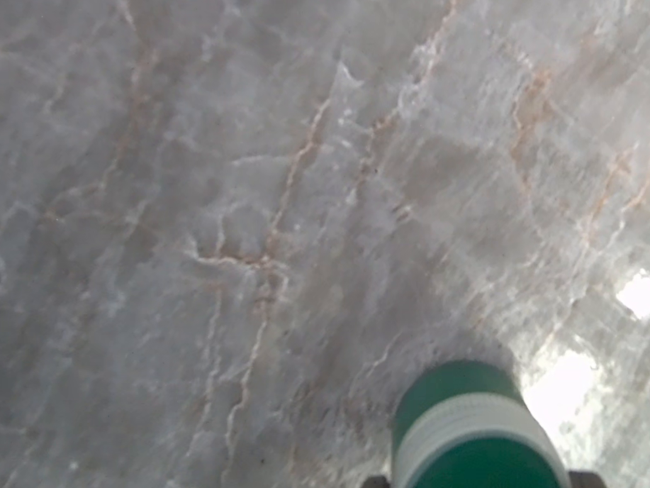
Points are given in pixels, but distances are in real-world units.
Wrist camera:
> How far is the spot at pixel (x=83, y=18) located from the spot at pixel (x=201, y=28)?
I'd say 22 millimetres.
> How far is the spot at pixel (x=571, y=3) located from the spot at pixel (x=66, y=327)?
I'd say 127 millimetres.
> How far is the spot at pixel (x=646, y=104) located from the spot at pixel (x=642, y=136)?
I'd say 7 millimetres.
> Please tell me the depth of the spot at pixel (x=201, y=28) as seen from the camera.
About 109 millimetres from the camera.
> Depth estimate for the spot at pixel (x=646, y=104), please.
Its depth is about 96 millimetres.
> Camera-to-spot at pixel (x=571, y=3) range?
About 96 millimetres.
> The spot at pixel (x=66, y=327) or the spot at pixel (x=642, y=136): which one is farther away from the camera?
Farther: the spot at pixel (x=66, y=327)
